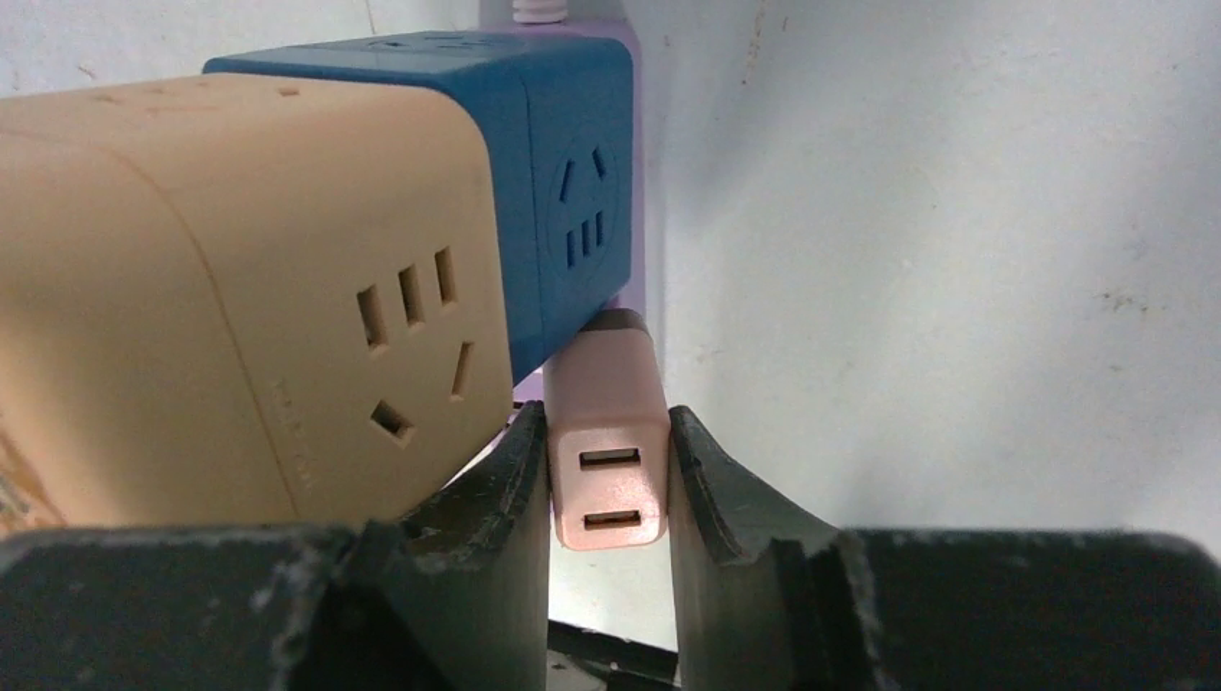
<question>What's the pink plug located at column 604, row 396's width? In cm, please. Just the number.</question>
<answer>2.4</answer>
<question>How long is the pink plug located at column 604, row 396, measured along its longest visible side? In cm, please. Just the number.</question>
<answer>5.5</answer>
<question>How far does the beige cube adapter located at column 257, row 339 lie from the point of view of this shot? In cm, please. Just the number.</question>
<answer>6.5</answer>
